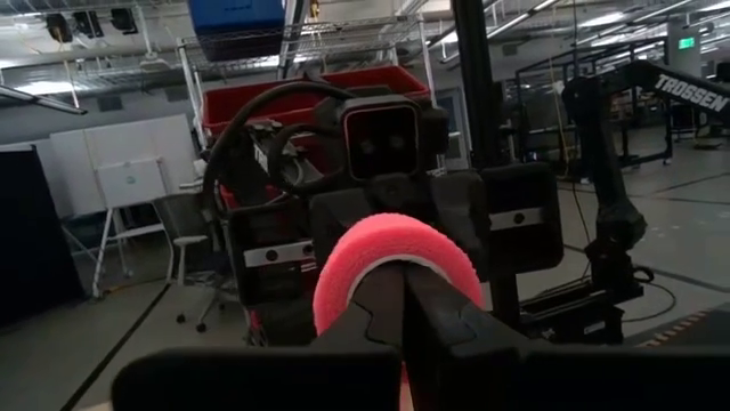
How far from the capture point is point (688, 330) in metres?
1.70

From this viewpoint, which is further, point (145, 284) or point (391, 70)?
point (145, 284)

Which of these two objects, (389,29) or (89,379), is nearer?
(89,379)

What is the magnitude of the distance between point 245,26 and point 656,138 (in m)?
5.92

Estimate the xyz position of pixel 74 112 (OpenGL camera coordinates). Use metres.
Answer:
(-3.578, 1.178, -4.466)

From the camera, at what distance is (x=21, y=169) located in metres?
3.63

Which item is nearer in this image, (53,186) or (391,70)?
(391,70)

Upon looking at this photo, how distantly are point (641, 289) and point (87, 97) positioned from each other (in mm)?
5748

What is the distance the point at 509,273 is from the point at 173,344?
116.64 inches

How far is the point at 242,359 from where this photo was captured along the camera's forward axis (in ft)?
0.12

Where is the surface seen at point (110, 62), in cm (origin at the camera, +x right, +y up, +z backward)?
(-295.5, 168.4, -419.8)

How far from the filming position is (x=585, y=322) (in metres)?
0.64

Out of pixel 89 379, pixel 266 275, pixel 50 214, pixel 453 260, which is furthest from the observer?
pixel 50 214

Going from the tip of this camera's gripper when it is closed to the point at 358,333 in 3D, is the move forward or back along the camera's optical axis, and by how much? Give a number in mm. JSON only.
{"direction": "back", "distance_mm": 48}

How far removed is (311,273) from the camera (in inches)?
8.44

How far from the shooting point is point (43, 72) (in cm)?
402.1

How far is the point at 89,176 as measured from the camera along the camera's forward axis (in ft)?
13.68

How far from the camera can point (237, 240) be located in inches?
7.97

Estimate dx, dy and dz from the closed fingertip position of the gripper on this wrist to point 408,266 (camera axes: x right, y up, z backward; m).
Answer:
(0.001, 0.004, 0.014)

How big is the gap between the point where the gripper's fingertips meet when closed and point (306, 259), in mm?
113

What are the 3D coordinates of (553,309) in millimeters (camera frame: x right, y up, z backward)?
(329, -178, -648)

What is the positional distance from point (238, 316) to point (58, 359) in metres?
1.30

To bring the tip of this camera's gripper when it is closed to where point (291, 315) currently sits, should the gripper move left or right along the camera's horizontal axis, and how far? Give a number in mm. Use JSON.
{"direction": "left", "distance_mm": 117}

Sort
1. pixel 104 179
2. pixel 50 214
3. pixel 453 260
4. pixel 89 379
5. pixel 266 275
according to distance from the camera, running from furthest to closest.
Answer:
1. pixel 104 179
2. pixel 50 214
3. pixel 89 379
4. pixel 266 275
5. pixel 453 260

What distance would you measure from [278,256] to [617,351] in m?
0.19

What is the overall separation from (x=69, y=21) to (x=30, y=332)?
2929mm

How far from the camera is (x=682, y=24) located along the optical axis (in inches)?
191.24
